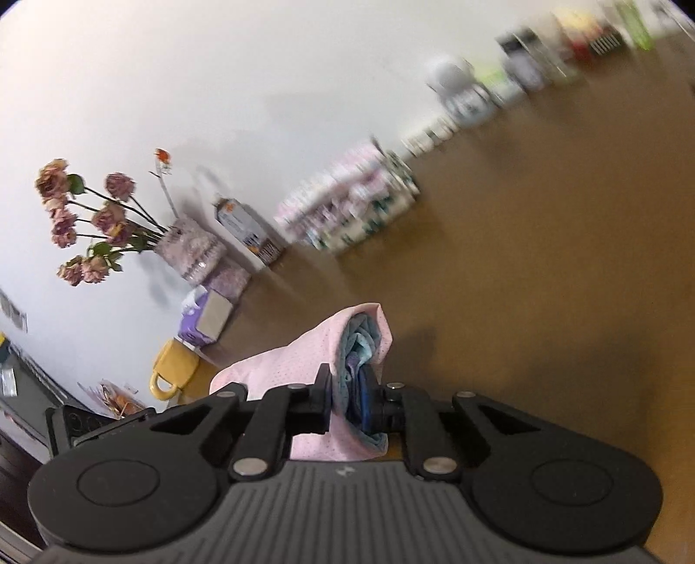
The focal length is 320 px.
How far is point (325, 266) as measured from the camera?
1.632 feet

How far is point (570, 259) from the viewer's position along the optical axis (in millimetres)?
189

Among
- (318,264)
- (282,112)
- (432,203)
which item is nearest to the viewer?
(432,203)

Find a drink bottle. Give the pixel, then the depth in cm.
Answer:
(247, 229), 68.4 cm

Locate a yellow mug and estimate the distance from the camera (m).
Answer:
(173, 369), 0.612 m

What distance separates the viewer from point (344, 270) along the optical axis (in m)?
0.438

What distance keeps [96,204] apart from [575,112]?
1128 millimetres

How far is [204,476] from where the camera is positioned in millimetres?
50

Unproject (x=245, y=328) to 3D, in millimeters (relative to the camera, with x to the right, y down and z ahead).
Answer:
(-187, 65, 576)

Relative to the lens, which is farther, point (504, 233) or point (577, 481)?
point (504, 233)

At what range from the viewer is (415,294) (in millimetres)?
293

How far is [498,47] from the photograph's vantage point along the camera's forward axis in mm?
430

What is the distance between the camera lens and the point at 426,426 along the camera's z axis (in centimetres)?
7.1

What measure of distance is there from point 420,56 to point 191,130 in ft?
1.684

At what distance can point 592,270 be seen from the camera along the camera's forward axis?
16.9cm

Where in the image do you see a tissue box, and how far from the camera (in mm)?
[203,316], 643 mm

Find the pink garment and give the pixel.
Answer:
(295, 355)

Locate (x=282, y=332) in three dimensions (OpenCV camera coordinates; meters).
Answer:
(-0.091, 0.055, 0.448)

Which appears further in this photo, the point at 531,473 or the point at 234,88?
the point at 234,88

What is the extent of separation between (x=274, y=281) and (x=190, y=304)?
0.691ft

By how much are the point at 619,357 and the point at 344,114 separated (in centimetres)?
60.6
